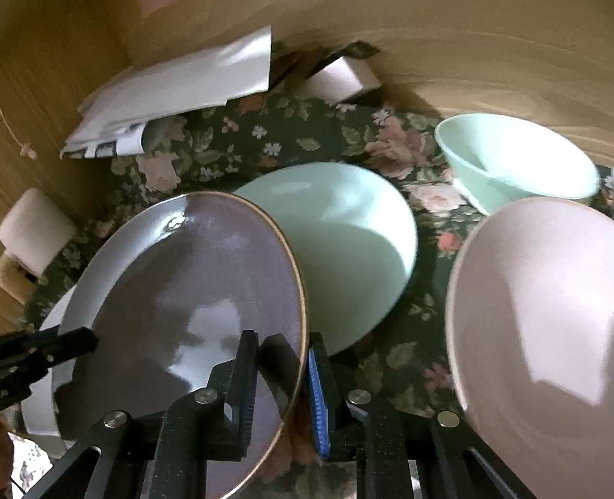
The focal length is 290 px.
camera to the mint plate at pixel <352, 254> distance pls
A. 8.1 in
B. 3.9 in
A

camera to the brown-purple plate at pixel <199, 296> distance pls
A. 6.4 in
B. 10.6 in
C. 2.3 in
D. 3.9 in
A

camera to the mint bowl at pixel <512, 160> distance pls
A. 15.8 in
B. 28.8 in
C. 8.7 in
C

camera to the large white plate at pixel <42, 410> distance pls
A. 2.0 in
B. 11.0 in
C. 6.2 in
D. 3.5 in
C

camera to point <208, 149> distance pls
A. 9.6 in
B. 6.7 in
A

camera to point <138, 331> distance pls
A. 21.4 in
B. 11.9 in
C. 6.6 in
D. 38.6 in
C

